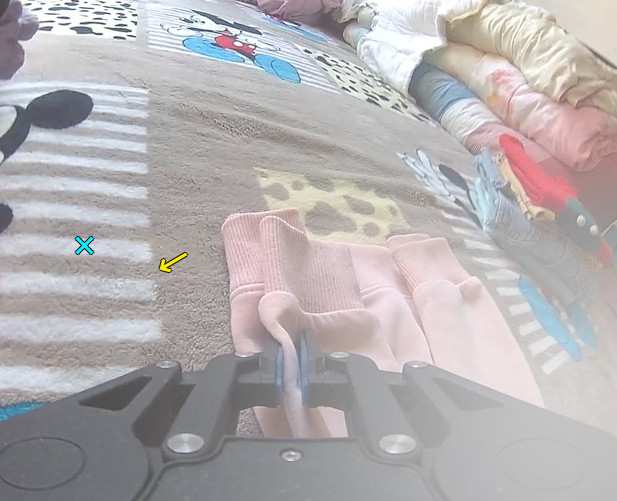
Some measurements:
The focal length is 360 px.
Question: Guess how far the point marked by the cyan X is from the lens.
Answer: ~5.9 inches

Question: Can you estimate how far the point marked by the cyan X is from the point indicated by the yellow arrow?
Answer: ~1.6 inches

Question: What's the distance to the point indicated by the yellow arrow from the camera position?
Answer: ~6.5 inches

